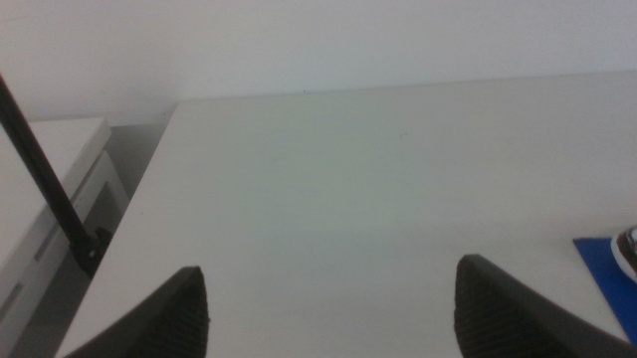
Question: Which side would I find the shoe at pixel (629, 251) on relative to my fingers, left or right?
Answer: right

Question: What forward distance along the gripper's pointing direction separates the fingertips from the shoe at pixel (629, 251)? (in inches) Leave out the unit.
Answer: 7.3

